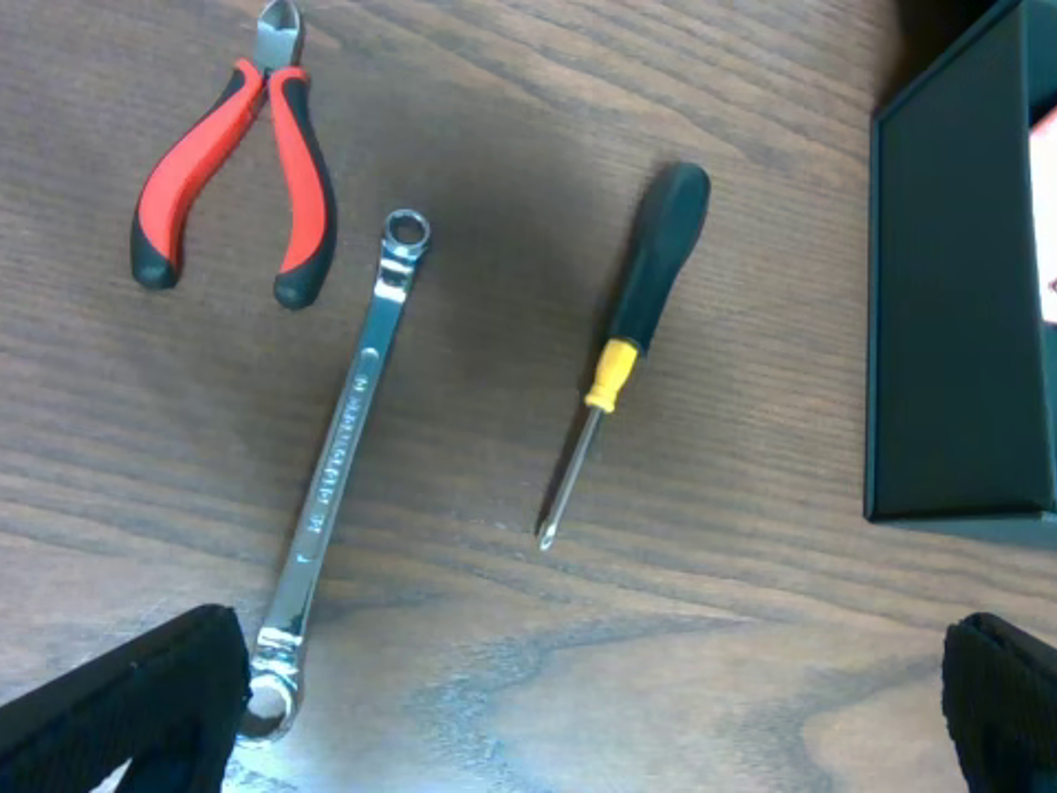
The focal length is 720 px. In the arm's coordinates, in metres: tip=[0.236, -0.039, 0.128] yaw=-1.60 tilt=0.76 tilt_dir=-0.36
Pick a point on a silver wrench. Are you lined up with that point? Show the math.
Silver wrench: at (276, 661)
Where the gripper would land if lowered vertically: (460, 610)
Gap right in the picture ≈ -0.053 m
Gap up in the picture ≈ -0.014 m
Picture right, in the arm's axes = (cos(yaw), sin(yaw)) = (cos(-1.60), sin(-1.60)) = (-0.029, -1.000)
Picture up, in the arm's axes = (-sin(yaw), cos(yaw)) = (1.000, -0.029)
Move = gap right · picture right + gap up · picture up = -0.053 · (-0.029, -1.000) + (-0.014) · (1.000, -0.029) = (-0.012, 0.053) m
Goal = tip + move = (0.236, -0.039) + (-0.012, 0.053) = (0.224, 0.014) m
Length of the move = √((-0.012)² + 0.053²) = 0.054 m
Lined up (within 0.02 m)? 0.054 ≥ 0.02, so no
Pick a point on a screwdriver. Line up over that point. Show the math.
Screwdriver: at (672, 210)
Where the gripper would land if lowered vertically: (460, 610)
Gap right in the picture ≈ 0.064 m
Gap up in the picture ≈ 0.139 m
Picture right, in the arm's axes = (cos(yaw), sin(yaw)) = (cos(-1.60), sin(-1.60)) = (-0.029, -1.000)
Picture up, in the arm's axes = (-sin(yaw), cos(yaw)) = (1.000, -0.029)
Move = gap right · picture right + gap up · picture up = 0.064 · (-0.029, -1.000) + 0.139 · (1.000, -0.029) = (0.137, -0.068) m
Goal = tip + move = (0.236, -0.039) + (0.137, -0.068) = (0.373, -0.107) m
Length of the move = √(0.137² + (-0.068)²) = 0.153 m
Lined up before moving (within 0.02 m)? 0.153 ≥ 0.02, so no
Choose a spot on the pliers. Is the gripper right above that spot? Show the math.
Pliers: at (188, 166)
Where the gripper would land if lowered vertically: (460, 610)
Gap right in the picture ≈ -0.094 m
Gap up in the picture ≈ 0.132 m
Picture right, in the arm's axes = (cos(yaw), sin(yaw)) = (cos(-1.60), sin(-1.60)) = (-0.029, -1.000)
Picture up, in the arm's axes = (-sin(yaw), cos(yaw)) = (1.000, -0.029)
Move = gap right · picture right + gap up · picture up = -0.094 · (-0.029, -1.000) + 0.132 · (1.000, -0.029) = (0.135, 0.090) m
Goal = tip + move = (0.236, -0.039) + (0.135, 0.090) = (0.371, 0.051) m
Length of the move = √(0.135² + 0.090²) = 0.162 m
Lined up (within 0.02 m)? 0.162 ≥ 0.02, so no
